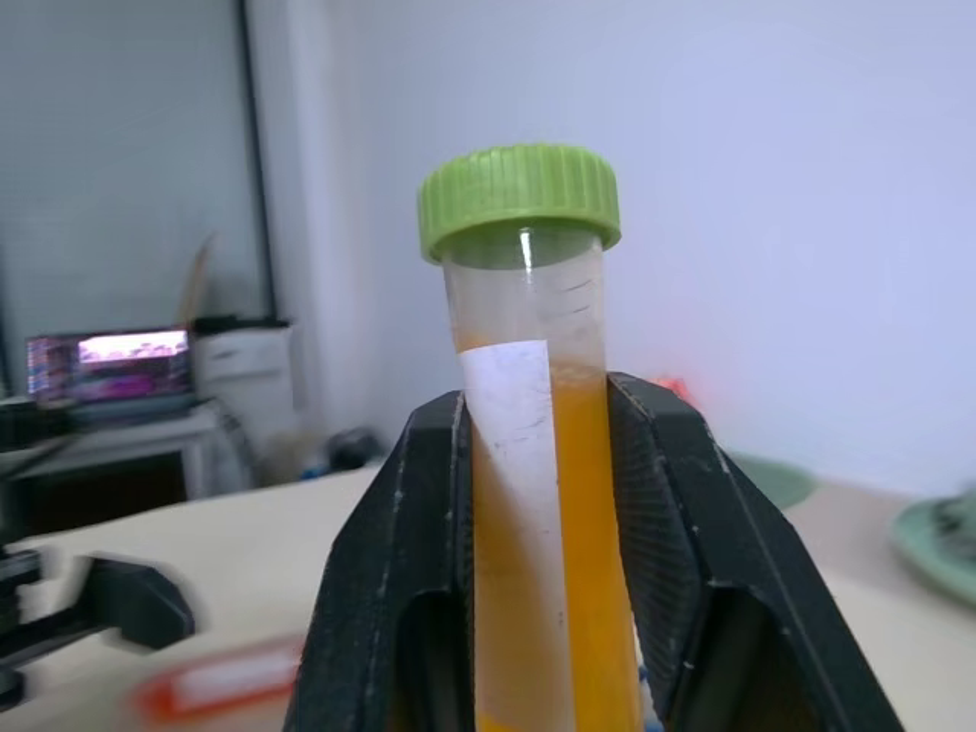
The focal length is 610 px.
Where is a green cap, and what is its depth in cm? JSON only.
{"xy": [520, 182], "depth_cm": 8.4}
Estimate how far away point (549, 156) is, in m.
0.084
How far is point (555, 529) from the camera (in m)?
0.087
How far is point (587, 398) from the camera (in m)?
0.089
